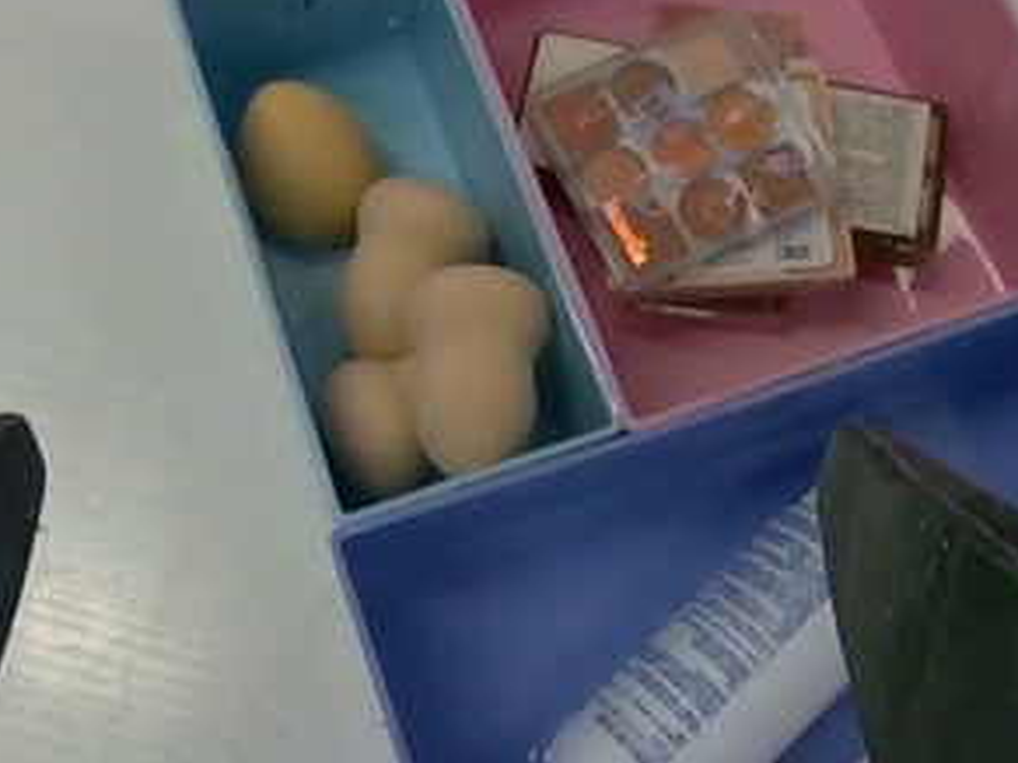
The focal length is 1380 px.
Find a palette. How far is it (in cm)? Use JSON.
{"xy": [680, 148], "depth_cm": 38.9}
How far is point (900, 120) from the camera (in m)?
0.413
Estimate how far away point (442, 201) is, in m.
0.390
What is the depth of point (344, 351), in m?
0.409
